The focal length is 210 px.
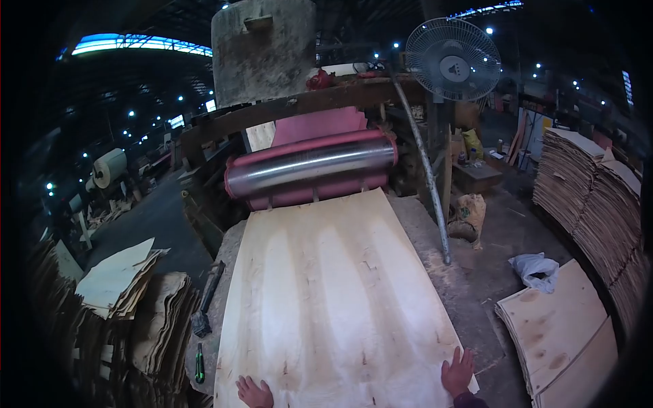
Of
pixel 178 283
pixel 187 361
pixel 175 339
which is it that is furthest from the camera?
pixel 178 283

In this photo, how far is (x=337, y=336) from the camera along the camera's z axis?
617mm

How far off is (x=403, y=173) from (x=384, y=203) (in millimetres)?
512

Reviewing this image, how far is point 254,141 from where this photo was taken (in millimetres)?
4684

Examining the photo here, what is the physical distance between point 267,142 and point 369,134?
4158mm

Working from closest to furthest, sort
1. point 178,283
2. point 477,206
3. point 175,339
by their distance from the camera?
point 175,339, point 178,283, point 477,206

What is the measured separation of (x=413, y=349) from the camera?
522mm

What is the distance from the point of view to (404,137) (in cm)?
148.2

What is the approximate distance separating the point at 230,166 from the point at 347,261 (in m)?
1.002

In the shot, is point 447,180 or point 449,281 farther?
point 447,180

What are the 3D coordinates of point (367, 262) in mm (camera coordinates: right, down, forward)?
(118, 239, 874)

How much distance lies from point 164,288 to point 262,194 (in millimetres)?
1065

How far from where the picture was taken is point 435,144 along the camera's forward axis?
111.3 centimetres

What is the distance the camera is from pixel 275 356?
0.561m

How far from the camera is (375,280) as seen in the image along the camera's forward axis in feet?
2.580

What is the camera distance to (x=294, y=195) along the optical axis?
143.5 cm

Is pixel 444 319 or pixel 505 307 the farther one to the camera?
pixel 505 307

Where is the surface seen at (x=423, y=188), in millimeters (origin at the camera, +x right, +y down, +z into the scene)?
(535, -123, 1256)

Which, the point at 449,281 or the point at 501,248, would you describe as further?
the point at 501,248

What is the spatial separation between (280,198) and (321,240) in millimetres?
567

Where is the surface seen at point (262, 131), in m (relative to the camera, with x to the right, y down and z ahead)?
(-1.887, -1.862, 4.609)

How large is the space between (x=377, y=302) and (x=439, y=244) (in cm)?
43.6

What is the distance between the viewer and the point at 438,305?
64.3 centimetres
